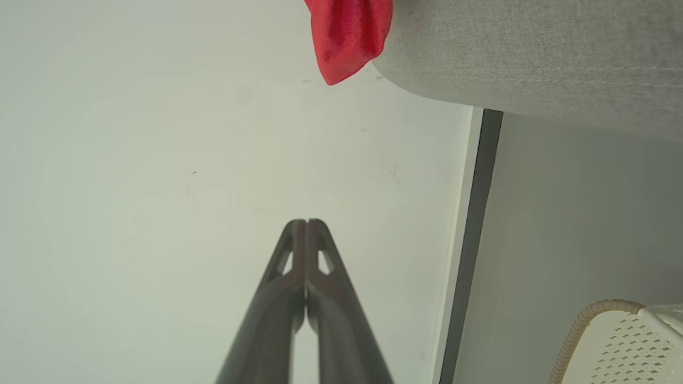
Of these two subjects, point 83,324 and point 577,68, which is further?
point 83,324

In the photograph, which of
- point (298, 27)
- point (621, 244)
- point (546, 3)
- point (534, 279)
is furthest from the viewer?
point (534, 279)

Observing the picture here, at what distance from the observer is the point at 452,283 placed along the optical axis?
31.79 inches

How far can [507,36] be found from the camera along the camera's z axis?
0.655 ft

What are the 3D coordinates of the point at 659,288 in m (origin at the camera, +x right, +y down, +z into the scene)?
(0.395, 0.120, 0.434)

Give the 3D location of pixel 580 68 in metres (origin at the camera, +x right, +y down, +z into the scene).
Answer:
(0.111, -0.057, 0.170)

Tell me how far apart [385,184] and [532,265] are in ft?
1.01

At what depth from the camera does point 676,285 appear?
1.357 feet

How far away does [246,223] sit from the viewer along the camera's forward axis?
0.67 metres

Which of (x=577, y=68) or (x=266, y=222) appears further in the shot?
(x=266, y=222)

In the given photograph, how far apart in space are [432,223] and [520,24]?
58.8 centimetres

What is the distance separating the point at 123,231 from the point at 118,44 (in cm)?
32.2

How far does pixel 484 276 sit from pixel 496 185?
0.21 metres

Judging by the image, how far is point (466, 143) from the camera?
693mm

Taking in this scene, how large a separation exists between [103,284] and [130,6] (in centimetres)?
50.4

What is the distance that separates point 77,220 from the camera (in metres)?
0.60

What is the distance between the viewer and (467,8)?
0.22m

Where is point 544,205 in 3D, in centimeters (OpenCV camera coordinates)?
(35.0, 2.4, 61.9)

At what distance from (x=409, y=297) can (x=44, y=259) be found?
75.8 centimetres

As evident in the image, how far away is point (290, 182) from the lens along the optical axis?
0.65 meters

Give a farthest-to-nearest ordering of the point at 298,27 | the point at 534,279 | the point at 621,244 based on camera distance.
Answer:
the point at 534,279 → the point at 298,27 → the point at 621,244

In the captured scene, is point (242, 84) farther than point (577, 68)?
Yes

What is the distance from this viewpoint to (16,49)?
49.2cm
